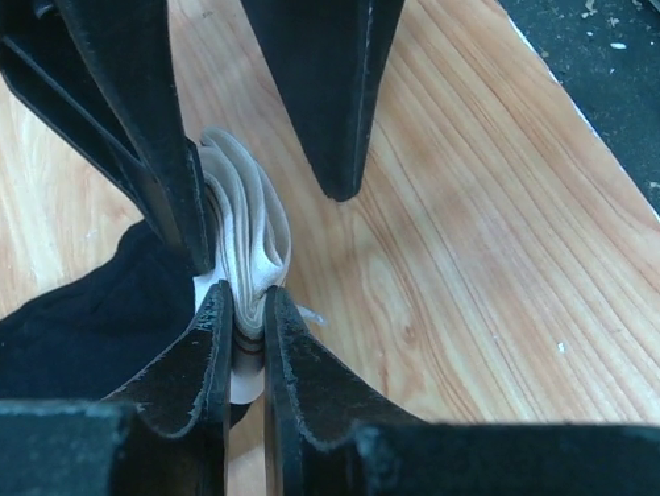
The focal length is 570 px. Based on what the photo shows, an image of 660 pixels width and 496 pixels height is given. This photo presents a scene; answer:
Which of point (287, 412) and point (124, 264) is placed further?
point (124, 264)

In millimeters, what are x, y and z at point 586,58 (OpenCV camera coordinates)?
(83, -62, 194)

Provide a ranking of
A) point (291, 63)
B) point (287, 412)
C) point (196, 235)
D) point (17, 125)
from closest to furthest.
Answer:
point (287, 412)
point (196, 235)
point (291, 63)
point (17, 125)

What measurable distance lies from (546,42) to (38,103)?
163mm

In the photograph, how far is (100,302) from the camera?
217 mm

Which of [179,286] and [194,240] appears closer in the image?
[194,240]

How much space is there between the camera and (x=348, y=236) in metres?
0.192

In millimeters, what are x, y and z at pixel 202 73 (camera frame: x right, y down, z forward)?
(-52, -70, 223)

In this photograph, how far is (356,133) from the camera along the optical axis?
0.546 feet

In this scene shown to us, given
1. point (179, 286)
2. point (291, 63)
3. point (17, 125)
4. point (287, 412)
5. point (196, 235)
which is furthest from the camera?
point (17, 125)

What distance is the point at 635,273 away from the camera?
0.532 ft

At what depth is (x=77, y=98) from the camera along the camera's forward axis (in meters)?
0.132

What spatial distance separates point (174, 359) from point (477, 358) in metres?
0.105

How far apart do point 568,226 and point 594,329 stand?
0.095 ft

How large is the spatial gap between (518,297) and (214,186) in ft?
0.302

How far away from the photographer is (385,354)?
0.182 metres

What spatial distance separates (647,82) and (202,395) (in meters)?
0.174

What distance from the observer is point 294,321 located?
119mm

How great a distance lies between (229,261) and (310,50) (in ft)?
0.218

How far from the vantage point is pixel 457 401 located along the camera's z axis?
0.566 ft

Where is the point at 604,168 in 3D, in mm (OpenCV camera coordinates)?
(76, -22, 169)

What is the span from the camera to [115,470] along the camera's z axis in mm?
31

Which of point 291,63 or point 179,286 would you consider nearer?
point 291,63
